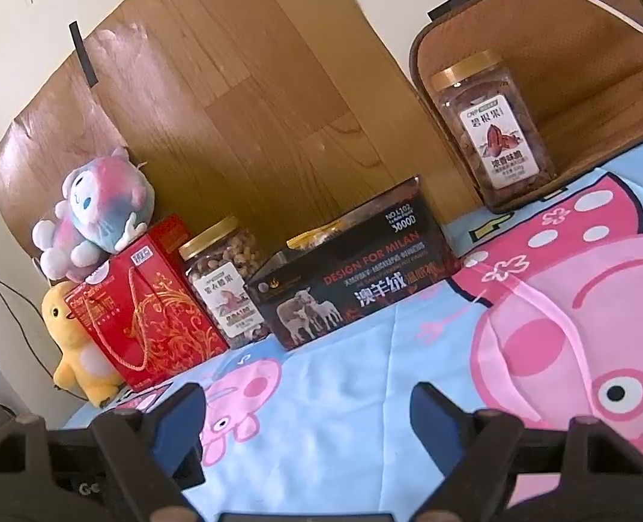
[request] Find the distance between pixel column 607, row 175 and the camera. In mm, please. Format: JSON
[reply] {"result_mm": 369}
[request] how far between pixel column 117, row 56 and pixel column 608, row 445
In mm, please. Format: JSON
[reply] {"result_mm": 735}
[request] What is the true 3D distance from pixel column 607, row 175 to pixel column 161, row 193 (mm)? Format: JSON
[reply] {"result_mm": 614}
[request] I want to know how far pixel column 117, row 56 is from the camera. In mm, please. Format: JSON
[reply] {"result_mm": 593}
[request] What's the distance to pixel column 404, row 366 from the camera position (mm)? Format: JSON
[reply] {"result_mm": 310}
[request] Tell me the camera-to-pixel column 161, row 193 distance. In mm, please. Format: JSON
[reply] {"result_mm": 672}
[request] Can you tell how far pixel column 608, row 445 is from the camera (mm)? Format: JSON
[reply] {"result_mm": 71}
